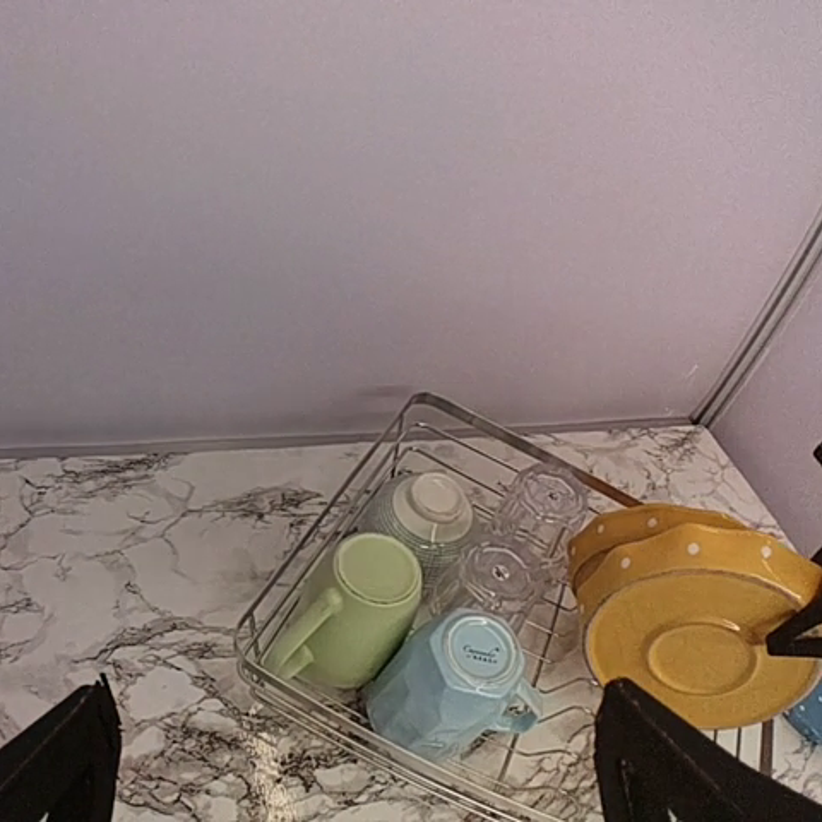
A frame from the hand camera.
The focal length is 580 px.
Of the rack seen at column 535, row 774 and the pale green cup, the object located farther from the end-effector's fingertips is the rack.
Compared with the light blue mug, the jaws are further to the left in the image.
